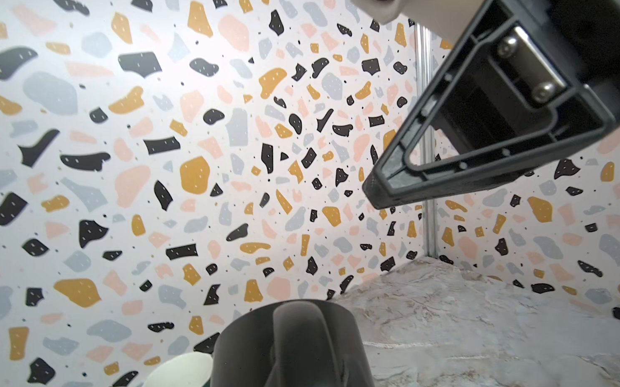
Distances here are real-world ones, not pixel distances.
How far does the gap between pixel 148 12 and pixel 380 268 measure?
73.1 cm

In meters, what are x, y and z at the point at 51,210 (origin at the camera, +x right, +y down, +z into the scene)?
(-0.393, 0.025, 0.447)

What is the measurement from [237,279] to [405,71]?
2.192ft

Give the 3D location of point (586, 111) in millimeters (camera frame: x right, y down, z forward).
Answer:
(101, -28, 100)

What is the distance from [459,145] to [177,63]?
1.708 ft

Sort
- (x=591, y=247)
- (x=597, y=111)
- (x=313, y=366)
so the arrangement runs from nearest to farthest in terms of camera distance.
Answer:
(x=313, y=366), (x=597, y=111), (x=591, y=247)

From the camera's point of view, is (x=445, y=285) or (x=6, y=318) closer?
(x=6, y=318)

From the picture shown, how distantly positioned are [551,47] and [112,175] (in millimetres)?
561

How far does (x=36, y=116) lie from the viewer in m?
0.436

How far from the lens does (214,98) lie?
1.822 ft

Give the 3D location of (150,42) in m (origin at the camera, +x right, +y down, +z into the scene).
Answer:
(-0.265, -0.234, 0.504)

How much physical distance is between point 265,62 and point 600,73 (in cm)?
57.4

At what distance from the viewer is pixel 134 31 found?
1.614 feet

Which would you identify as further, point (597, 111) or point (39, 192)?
point (39, 192)

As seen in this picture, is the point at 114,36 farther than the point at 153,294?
No

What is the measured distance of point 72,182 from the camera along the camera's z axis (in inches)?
18.03

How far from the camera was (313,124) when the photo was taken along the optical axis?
2.171 feet

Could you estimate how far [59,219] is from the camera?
0.452m

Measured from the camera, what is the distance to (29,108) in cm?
43.3

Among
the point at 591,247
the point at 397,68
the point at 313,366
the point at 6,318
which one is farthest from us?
the point at 397,68

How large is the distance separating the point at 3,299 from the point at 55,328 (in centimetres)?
7.8

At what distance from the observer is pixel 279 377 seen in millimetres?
70

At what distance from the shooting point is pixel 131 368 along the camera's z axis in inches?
19.97
